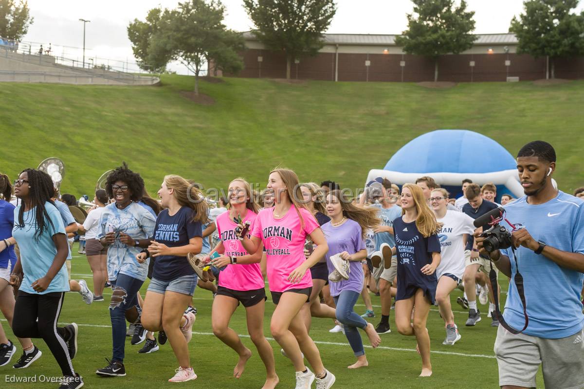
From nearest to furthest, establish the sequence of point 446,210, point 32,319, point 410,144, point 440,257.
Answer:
point 32,319, point 440,257, point 446,210, point 410,144

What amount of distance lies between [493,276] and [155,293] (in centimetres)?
531

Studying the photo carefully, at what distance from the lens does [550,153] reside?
331 inches

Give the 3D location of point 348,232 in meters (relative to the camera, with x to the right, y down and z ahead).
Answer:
(0.71, 0.48, 16.19)

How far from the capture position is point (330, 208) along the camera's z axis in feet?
53.4

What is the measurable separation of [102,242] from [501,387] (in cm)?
722

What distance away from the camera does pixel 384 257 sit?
17.8 m

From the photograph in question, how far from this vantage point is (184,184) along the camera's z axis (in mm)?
14133

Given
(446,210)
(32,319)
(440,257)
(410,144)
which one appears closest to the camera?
(32,319)

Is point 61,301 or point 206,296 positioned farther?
point 206,296

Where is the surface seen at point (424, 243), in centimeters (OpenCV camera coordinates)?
(154, 56, 1498)

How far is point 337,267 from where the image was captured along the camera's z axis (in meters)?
15.0

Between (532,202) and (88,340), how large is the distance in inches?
394

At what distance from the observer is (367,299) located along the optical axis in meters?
21.9

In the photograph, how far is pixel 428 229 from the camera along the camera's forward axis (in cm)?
1495

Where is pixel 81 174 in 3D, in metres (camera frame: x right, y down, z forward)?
(-11.34, -1.10, 69.62)

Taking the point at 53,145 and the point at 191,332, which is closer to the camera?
the point at 191,332

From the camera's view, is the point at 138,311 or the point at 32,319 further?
the point at 138,311

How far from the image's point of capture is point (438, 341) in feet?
61.1

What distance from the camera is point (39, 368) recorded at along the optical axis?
14.1 meters

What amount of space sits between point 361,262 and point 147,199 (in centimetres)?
286

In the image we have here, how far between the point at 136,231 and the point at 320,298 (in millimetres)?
8013

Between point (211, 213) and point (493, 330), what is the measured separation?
910cm
